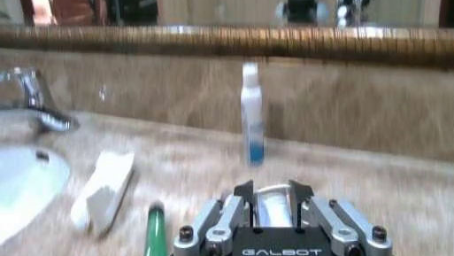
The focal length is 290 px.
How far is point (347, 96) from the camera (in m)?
0.522
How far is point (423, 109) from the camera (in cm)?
48.4
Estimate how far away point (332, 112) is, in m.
0.539
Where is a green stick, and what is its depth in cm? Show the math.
Location: (154, 242)
Opposite edges: (145, 242), (167, 244)
Apparent span = sqrt((167 - 145)**2 + (244 - 242)**2) = 22 px
Actual span ~ 2.8 cm
Distance = focal length * actual span / apparent span = 290 * 2.8 / 22 = 36.9 cm
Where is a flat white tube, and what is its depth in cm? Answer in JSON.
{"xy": [104, 189], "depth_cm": 42.4}
